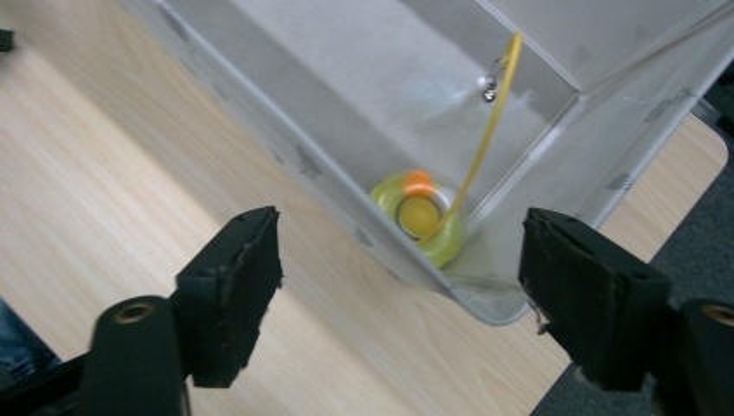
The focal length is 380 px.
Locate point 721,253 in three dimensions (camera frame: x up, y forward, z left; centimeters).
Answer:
(-12.7, 102.3, -97.0)

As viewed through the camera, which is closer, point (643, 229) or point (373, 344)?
point (373, 344)

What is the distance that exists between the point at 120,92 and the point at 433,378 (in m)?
0.415

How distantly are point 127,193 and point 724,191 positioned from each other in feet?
4.631

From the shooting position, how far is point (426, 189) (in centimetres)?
30.5

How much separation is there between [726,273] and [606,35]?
108.6cm

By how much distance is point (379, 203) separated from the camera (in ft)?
0.999

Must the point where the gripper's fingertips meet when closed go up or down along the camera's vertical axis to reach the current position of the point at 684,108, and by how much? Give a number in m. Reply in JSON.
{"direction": "up", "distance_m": 0.055}

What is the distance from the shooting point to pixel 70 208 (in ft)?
1.177

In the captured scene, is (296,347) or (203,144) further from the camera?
(203,144)

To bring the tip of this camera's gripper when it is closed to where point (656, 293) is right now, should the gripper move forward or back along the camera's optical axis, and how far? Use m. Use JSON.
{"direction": "back", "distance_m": 0.048}

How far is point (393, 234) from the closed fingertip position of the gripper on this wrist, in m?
0.055

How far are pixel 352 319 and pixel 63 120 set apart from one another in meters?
0.346

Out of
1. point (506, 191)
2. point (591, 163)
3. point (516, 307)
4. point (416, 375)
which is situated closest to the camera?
point (516, 307)

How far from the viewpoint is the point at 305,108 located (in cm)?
37.6

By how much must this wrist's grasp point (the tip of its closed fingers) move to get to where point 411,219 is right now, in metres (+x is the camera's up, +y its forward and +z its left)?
(-0.003, 0.193, -0.027)

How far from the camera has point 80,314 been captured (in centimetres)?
34.5

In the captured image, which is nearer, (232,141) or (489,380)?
(489,380)

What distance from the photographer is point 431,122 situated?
0.378 metres

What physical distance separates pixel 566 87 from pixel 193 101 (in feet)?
1.255

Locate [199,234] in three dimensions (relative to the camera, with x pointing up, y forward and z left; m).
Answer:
(-0.026, 0.358, 0.159)

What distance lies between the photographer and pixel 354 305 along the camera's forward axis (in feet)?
1.158

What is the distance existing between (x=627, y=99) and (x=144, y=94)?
0.427m

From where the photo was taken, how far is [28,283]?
0.348 meters

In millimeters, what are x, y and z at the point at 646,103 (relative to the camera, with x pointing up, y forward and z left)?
(64, 228, -171)

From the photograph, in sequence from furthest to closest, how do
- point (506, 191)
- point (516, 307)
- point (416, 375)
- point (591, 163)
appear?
point (506, 191) > point (416, 375) > point (591, 163) > point (516, 307)

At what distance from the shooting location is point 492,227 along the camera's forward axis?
320 mm
